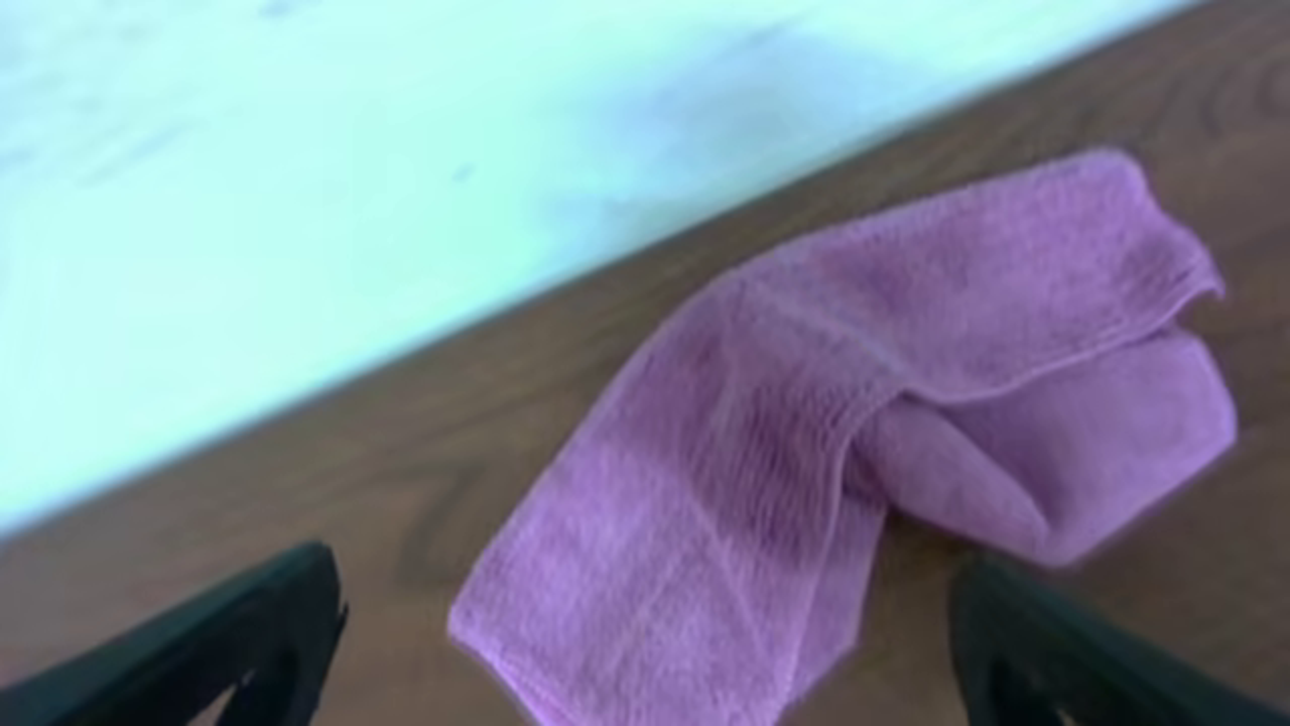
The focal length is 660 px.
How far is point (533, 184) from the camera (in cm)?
26.2
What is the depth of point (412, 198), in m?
0.250
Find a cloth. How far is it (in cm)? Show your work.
Location: (938, 366)
Endpoints: (468, 648), (1205, 252)
Span in the image = √((1205 − 468)² + (648 − 252)²) = 837 px
Actual span ≈ 27.3 cm
Distance from the camera = focal length × actual span / span in the image = 660 × 27.3 / 837 = 21.5 cm
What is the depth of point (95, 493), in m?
0.303
